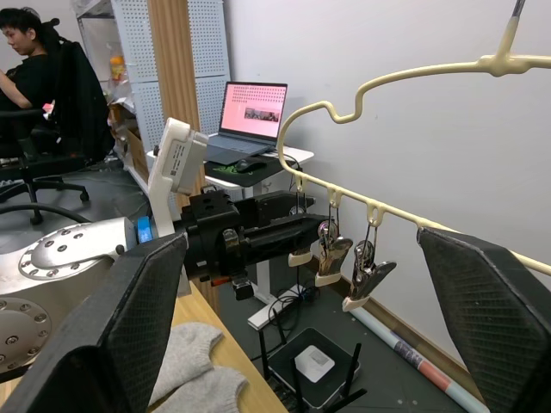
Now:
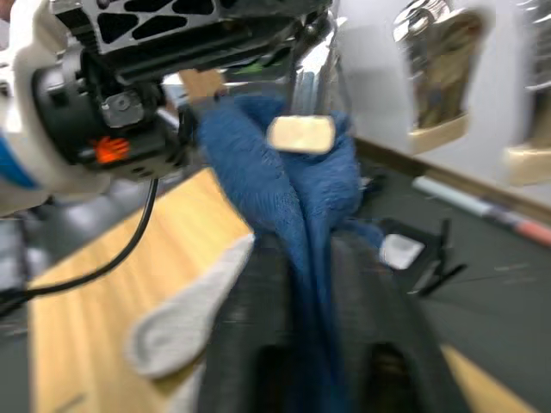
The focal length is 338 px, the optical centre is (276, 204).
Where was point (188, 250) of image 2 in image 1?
hidden
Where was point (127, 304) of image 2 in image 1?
hidden
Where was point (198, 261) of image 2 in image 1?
hidden
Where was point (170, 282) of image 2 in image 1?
hidden
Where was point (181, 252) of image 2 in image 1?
hidden
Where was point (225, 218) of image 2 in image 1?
hidden
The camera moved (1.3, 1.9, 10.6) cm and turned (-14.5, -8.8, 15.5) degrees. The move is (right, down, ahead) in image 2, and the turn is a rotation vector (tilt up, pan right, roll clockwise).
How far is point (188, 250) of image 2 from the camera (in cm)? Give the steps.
Same point in image 1: hidden, so can't triangulate
Estimated depth ≈ 41.1 cm
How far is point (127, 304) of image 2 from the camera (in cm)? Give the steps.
Same point in image 1: hidden, so can't triangulate
Estimated depth ≈ 37.4 cm
